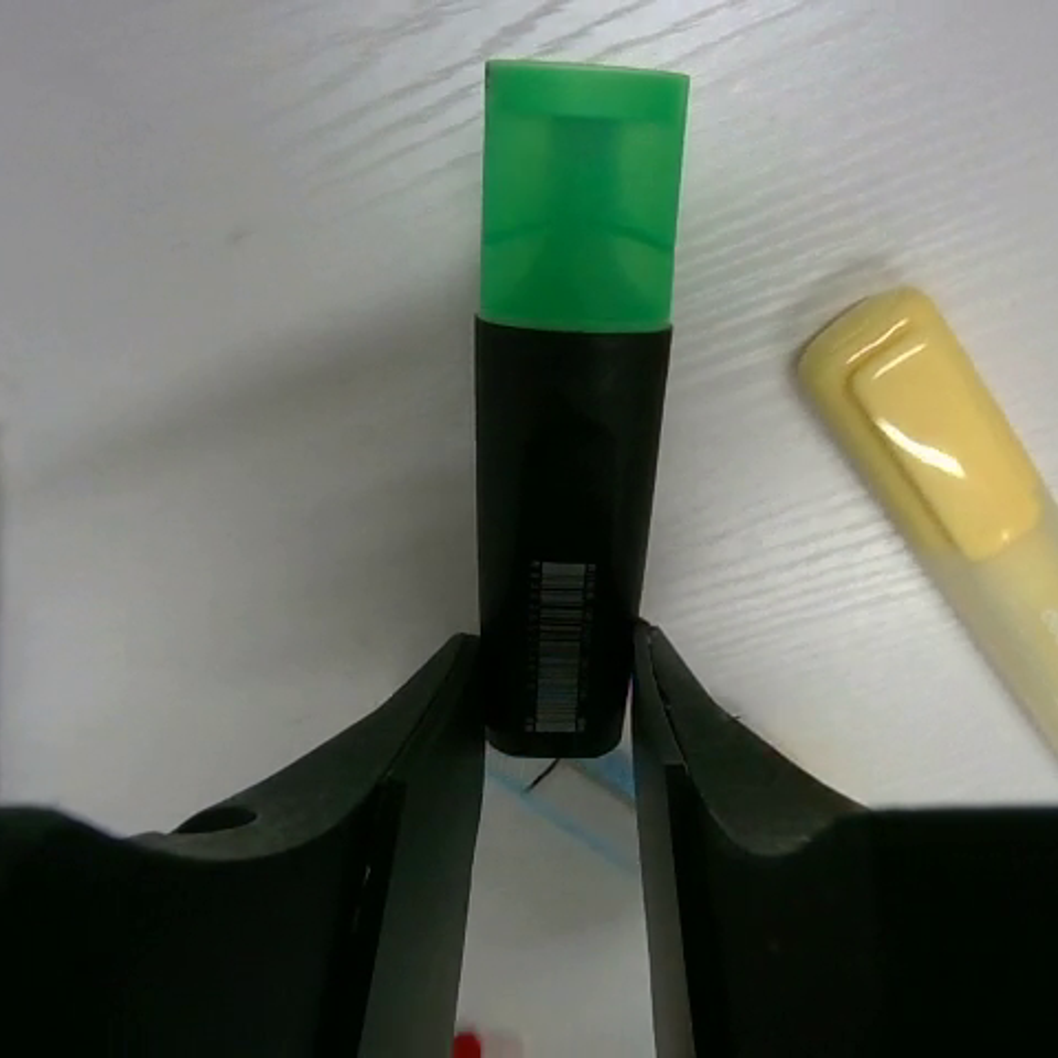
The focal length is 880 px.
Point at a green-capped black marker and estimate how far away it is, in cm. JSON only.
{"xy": [583, 142], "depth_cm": 10.6}
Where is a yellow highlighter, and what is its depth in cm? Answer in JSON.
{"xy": [891, 380], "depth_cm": 14.2}
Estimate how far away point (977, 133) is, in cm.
13.8
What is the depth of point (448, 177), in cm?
13.7
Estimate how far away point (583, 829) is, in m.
0.184
